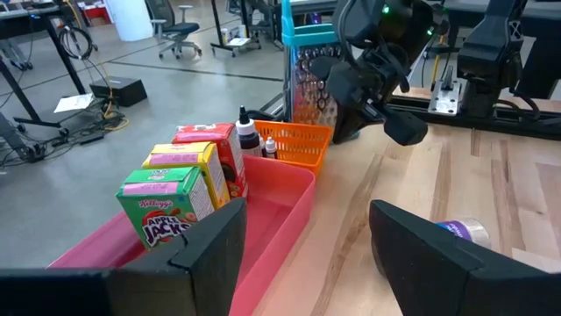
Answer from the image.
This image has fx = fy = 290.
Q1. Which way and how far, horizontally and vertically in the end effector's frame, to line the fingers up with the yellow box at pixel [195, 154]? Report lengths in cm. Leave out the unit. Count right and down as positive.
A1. (-10.4, 4.2)

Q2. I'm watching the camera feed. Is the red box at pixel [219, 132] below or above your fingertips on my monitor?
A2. Above.

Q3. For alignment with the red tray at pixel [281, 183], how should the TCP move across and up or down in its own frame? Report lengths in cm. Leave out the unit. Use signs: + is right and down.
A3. (-1.3, 10.9)

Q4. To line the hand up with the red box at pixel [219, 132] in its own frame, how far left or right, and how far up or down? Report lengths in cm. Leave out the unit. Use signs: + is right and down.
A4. (-8.8, 3.1)

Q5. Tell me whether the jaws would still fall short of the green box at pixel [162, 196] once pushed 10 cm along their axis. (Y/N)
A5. Y.

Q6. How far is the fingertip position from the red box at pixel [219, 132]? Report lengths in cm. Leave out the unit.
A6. 25.6

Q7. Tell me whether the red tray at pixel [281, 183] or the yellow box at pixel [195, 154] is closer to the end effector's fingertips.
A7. yellow box

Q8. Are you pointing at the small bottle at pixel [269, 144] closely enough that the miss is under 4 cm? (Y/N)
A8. N.

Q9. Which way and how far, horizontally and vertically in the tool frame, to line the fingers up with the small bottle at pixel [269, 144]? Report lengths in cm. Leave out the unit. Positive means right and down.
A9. (-3.4, 8.1)

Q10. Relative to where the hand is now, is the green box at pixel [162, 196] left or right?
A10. left

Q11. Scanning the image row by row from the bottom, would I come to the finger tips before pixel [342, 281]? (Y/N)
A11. N.

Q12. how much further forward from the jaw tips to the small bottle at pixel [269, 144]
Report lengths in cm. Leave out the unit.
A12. 35.6

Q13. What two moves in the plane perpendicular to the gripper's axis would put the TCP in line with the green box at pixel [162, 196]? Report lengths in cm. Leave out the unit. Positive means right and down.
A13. (-12.4, 6.7)

